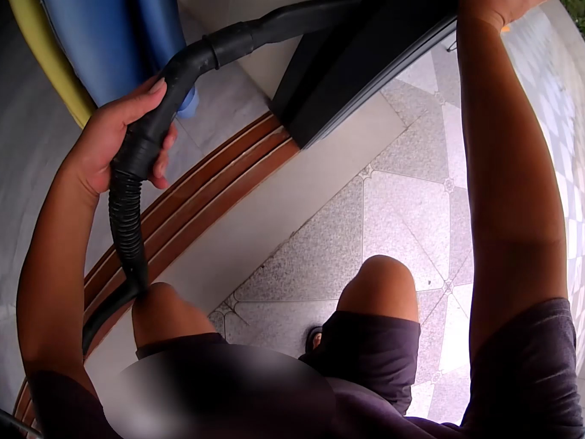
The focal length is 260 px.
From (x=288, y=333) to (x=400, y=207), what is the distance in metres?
0.562

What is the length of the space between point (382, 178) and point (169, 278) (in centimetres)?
73.5

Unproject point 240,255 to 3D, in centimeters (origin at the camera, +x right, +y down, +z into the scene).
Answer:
(-14.3, 9.8, 71.3)

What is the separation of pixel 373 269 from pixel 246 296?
38.9cm

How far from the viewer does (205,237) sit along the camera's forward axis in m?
0.689

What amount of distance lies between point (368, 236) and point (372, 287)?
1.277 ft

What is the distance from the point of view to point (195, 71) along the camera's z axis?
0.810 ft

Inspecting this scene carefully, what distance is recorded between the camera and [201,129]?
2.252 feet

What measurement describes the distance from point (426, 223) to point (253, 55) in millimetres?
834

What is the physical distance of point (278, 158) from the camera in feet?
2.444

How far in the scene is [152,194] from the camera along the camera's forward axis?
634mm

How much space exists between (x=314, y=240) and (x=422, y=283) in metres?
0.456

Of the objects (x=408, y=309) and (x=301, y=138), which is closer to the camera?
(x=408, y=309)

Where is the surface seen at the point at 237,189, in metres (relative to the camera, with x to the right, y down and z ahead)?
(-0.152, -0.081, 0.710)

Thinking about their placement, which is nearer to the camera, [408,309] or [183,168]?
[408,309]

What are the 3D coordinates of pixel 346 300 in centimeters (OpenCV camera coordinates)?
(10.5, 16.1, 49.6)

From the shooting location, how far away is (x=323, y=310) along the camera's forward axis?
2.511 ft

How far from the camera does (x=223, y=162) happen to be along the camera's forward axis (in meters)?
0.703

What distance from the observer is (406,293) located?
1.468 ft

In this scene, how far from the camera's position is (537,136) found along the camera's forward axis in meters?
0.143
